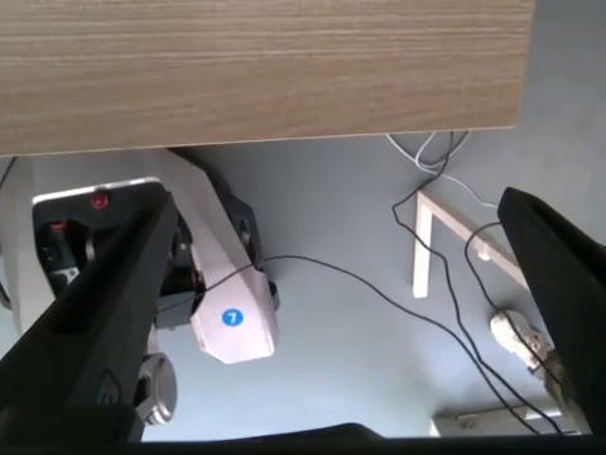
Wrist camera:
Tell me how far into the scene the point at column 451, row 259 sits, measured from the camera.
About 121.7 centimetres from the camera.
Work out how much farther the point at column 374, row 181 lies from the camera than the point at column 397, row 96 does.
74.1 centimetres more distance.
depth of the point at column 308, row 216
That's 109.0 centimetres.
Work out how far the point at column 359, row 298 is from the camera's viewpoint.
Maybe 121.7 centimetres.
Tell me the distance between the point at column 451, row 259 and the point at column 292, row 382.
Looks like 61.2 centimetres.
